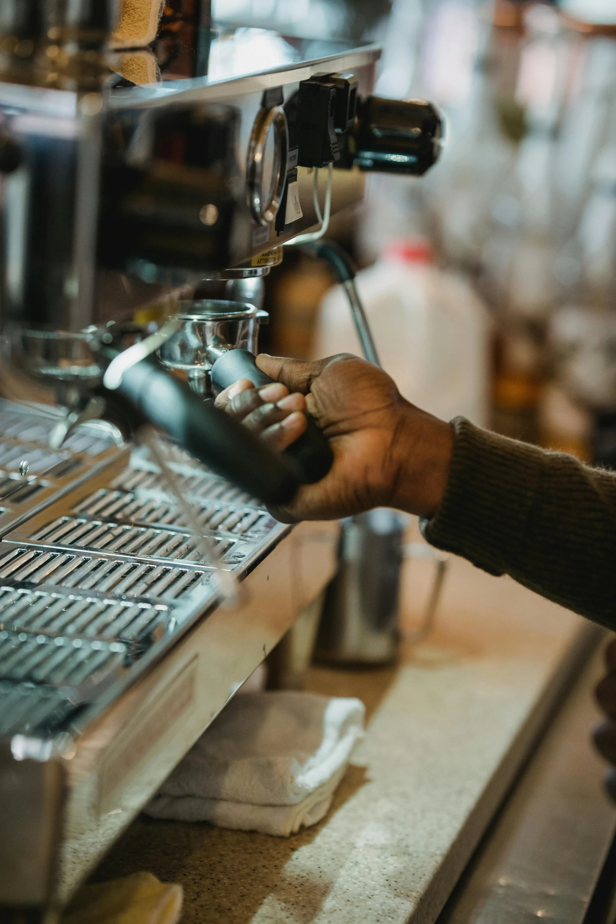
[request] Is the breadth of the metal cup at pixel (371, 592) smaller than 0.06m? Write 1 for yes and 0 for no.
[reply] 0
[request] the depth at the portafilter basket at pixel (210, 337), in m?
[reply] 0.900m
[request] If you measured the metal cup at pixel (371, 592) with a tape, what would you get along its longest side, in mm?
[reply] 132mm
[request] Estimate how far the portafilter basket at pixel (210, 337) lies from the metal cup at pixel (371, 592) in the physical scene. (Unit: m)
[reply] 0.368m
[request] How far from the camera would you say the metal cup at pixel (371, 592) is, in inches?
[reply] 47.1in
